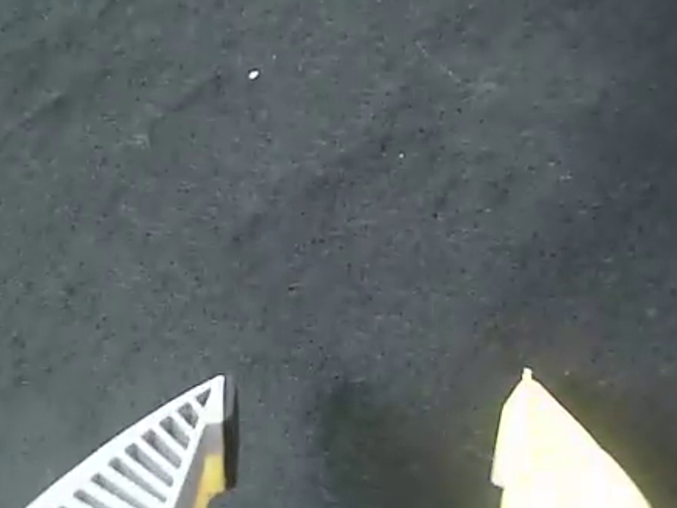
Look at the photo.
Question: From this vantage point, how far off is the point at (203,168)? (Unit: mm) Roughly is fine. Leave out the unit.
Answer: 159

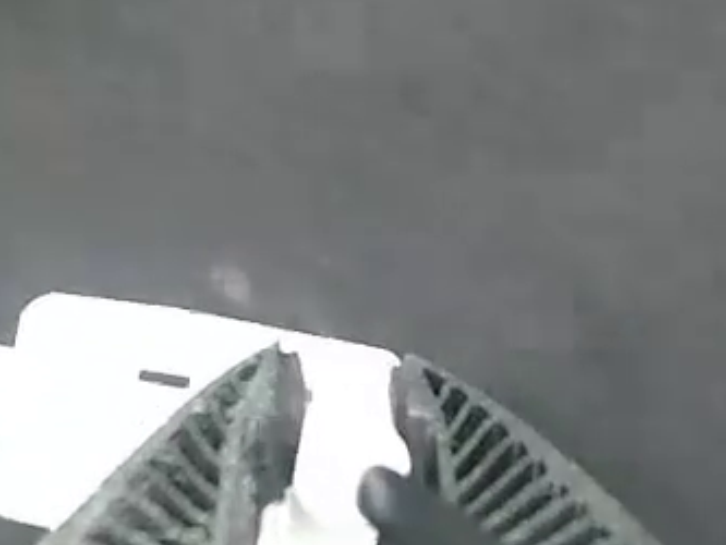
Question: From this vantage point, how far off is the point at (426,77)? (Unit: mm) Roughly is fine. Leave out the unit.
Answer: 137

